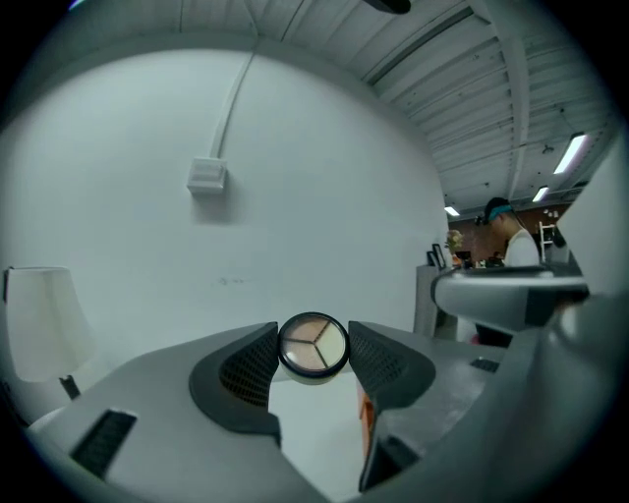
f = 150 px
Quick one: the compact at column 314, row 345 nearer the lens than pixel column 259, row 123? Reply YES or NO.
YES.
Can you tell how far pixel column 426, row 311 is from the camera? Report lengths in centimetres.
Approximately 72.7 centimetres.
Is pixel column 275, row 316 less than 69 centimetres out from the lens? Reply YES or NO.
YES.
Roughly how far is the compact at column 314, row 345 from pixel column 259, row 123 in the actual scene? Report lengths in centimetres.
Approximately 60.3 centimetres.
